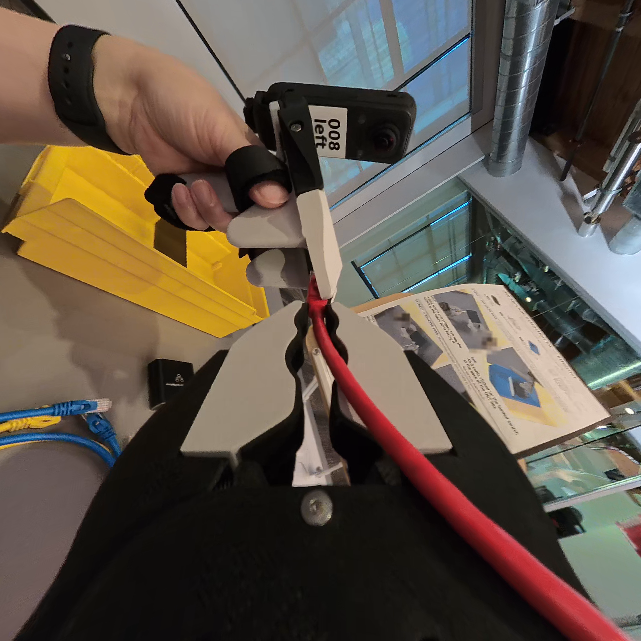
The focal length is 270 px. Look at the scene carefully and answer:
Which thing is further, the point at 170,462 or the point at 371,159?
the point at 371,159

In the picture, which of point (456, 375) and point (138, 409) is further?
point (456, 375)

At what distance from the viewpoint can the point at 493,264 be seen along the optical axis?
4.34 metres

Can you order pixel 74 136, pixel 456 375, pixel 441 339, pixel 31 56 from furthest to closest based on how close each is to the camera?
pixel 441 339 > pixel 456 375 > pixel 74 136 > pixel 31 56

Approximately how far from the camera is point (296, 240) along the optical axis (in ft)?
0.46

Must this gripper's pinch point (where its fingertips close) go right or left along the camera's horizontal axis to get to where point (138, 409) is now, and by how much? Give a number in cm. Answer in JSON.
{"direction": "left", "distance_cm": 19.9}

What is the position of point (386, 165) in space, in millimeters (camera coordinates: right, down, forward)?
(814, -1906, 3305)

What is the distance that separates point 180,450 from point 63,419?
26.4 centimetres

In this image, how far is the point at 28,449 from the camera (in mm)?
208

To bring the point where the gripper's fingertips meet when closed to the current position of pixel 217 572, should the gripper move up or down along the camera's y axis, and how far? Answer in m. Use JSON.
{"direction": "down", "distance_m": 0.047}

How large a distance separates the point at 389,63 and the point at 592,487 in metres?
5.01

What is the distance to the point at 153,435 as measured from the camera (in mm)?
67

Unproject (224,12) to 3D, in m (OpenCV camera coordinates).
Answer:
(-0.687, -2.200, 1.919)

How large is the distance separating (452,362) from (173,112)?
45.0 centimetres

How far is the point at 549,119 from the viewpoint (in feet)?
9.65

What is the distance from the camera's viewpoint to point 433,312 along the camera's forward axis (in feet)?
1.59

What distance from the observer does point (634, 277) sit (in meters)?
2.15

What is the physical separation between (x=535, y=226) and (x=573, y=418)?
301.9cm

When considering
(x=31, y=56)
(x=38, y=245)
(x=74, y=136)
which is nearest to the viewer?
(x=31, y=56)

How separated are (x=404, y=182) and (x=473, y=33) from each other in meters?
1.32

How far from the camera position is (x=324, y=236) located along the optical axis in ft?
0.45

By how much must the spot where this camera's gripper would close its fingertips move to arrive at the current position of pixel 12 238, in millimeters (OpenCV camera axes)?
(-308, -75, 125)

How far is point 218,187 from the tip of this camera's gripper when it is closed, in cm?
11.2

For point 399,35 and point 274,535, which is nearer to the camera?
point 274,535

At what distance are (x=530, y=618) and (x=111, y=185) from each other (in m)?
0.55

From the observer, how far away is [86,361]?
0.27 m

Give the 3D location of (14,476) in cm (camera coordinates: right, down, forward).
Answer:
(-22.3, 11.4, 19.6)
